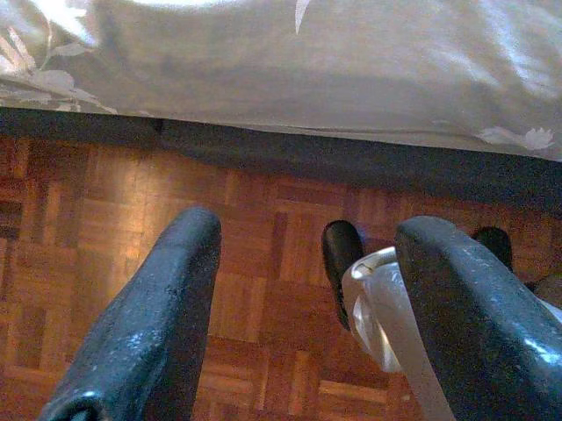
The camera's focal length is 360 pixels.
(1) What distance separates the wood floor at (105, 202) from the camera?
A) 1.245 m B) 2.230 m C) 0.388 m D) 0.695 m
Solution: D
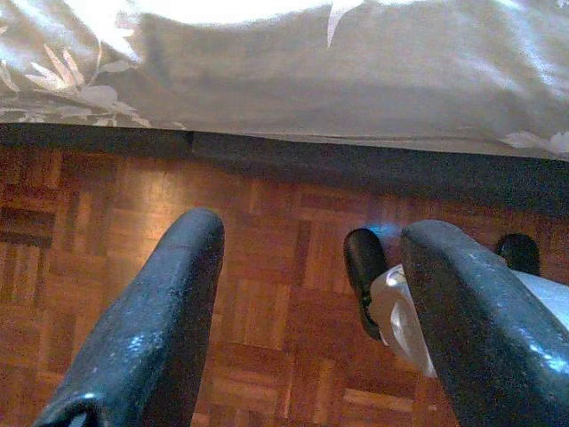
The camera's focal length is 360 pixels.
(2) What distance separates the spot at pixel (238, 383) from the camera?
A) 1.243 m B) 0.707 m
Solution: B
